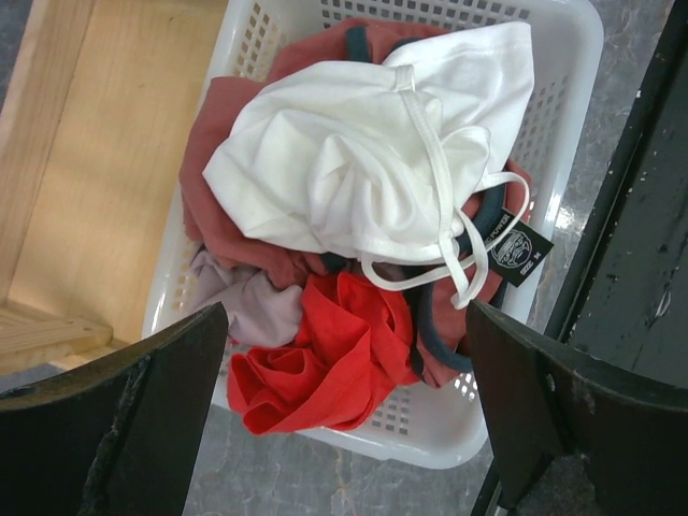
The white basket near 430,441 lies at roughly 302 mm from the camera.
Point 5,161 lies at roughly 395 mm from the camera.
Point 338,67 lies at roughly 241 mm from the camera.
